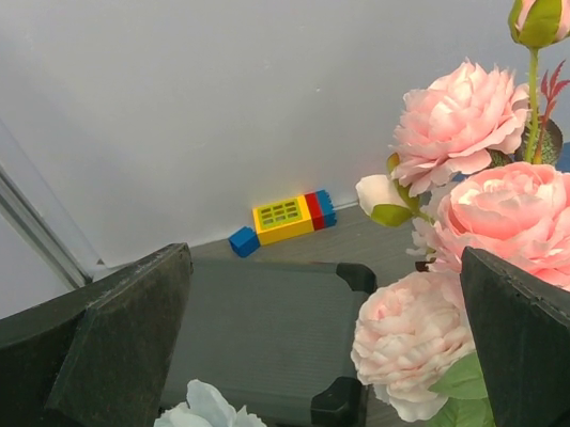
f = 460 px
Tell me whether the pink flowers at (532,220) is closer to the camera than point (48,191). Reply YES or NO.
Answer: YES
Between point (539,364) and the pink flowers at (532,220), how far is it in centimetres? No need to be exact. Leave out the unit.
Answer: 8
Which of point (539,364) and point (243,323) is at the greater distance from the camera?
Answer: point (243,323)
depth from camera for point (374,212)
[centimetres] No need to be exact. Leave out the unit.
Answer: 23
